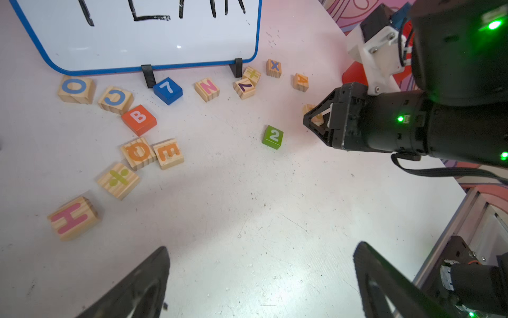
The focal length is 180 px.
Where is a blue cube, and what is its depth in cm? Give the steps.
Location: (168, 91)
Endpoints: (159, 97), (177, 84)
Apparent span = √((177 - 159)² + (97 - 84)²) = 22 px
Real span ≈ 3.3 cm
Depth = focal length · real span / apparent span = 180 · 3.3 / 22 = 27.0 cm
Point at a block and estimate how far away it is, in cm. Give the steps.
Location: (75, 217)
Endpoints: (64, 205), (83, 232)
Apparent span = √((83 - 64)² + (232 - 205)²) = 33 px
Real span ≈ 3.2 cm
Depth = focal length · real span / apparent span = 180 · 3.2 / 33 = 17.5 cm
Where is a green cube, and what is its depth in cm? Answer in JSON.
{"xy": [272, 139], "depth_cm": 29.7}
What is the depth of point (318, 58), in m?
0.46
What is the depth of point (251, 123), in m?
0.31
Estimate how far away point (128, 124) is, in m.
0.23
